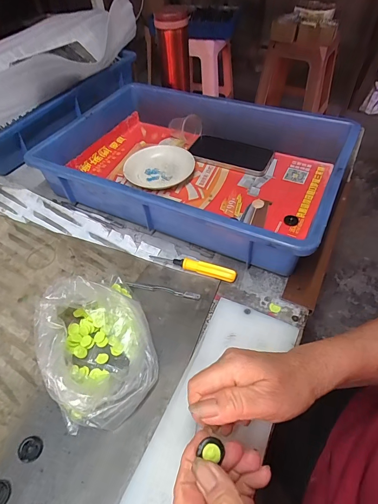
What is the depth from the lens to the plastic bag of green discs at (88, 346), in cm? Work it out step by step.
Opposite edges: (75, 277), (75, 435)
Physical span parallel to the image plane ≈ 16.0 cm
Span in the image = 435 − 277 = 158 px
Focal length ≈ 320 px
Depth = focal length × physical span ÷ span in the image = 320 × 16.0 ÷ 158 = 32.4 cm
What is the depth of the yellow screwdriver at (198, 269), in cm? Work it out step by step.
Opposite edges: (151, 255), (235, 280)
Physical span parallel to the image plane ≈ 11.5 cm
Span in the image = √((235 − 151)² + (280 − 255)²) = 88 px
Depth = focal length × physical span ÷ span in the image = 320 × 11.5 ÷ 88 = 41.8 cm
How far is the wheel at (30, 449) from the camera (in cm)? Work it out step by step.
Opposite edges: (30, 435), (30, 462)
Physical span parallel to the image plane ≈ 2.4 cm
Span in the image = 462 − 435 = 27 px
Depth = focal length × physical span ÷ span in the image = 320 × 2.4 ÷ 27 = 28.4 cm
